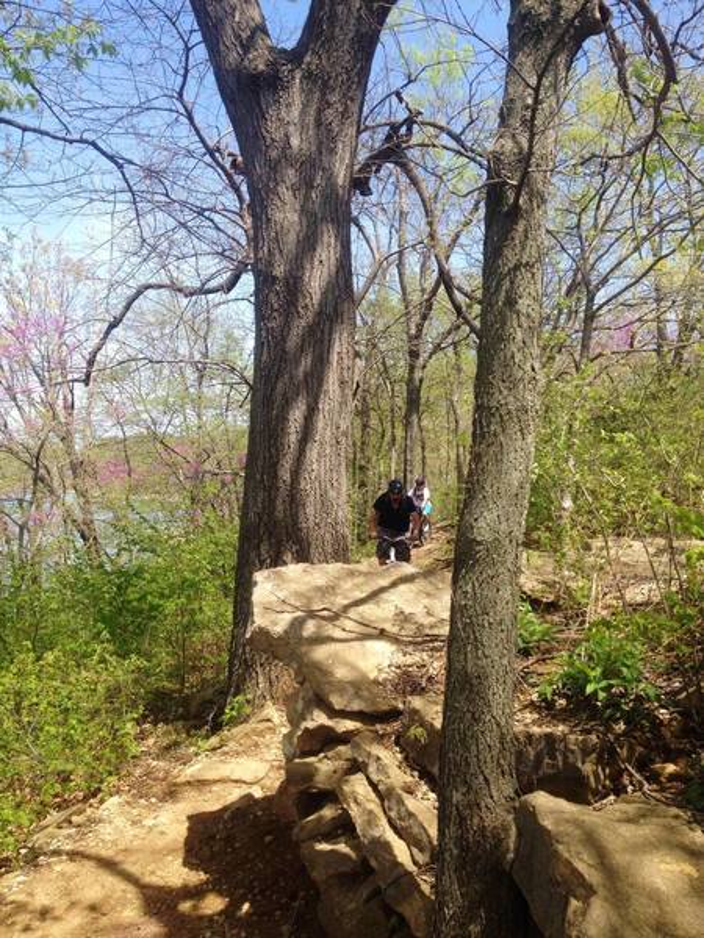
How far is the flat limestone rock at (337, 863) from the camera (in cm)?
299.8
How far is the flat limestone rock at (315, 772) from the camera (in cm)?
328.1
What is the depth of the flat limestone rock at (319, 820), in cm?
317.4
